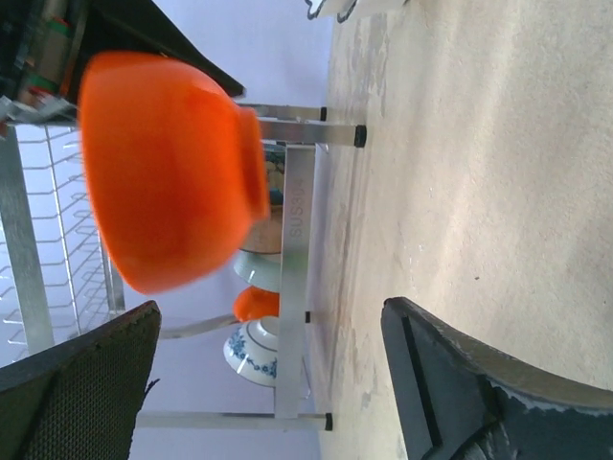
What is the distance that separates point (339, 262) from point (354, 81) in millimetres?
217

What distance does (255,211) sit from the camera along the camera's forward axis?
17.2 cm

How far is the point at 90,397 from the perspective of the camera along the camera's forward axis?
93 mm

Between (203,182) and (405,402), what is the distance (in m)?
0.10

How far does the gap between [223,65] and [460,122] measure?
54.1 centimetres

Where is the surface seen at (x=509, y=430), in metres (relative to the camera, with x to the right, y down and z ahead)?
(0.033, 0.033, 0.067)

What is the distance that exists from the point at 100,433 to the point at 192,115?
10.2cm

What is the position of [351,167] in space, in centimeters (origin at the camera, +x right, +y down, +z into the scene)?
(5.2, -7.2, 47.4)

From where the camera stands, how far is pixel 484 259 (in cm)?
19.6

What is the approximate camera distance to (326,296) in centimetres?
61.6

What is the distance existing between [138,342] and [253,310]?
0.54 meters

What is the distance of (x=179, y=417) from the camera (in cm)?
53.2

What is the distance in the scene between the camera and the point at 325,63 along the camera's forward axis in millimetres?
679

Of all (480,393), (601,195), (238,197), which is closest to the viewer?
(480,393)

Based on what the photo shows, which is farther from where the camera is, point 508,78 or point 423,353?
point 508,78

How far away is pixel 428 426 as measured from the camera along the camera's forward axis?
104 millimetres

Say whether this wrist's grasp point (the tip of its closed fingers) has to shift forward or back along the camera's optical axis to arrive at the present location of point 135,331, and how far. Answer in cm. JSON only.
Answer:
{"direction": "back", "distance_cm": 2.7}

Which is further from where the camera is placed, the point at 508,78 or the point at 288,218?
the point at 288,218

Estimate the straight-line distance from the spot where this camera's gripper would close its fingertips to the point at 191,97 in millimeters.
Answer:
81

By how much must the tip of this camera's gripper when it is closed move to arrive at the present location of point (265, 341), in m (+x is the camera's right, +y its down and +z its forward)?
(-0.044, 0.123, 0.403)

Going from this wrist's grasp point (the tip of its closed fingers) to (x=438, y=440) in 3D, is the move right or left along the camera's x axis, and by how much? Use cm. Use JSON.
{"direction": "right", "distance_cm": 4.2}

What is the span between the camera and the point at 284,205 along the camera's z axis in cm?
43.2

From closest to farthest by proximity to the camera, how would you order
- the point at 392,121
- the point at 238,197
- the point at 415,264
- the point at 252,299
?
1. the point at 238,197
2. the point at 415,264
3. the point at 392,121
4. the point at 252,299

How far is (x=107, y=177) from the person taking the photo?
5.30 inches

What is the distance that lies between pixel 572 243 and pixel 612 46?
0.06 metres

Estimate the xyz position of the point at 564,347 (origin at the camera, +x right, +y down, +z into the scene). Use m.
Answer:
(0.090, 0.041, 0.144)

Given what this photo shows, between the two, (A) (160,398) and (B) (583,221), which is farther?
(A) (160,398)
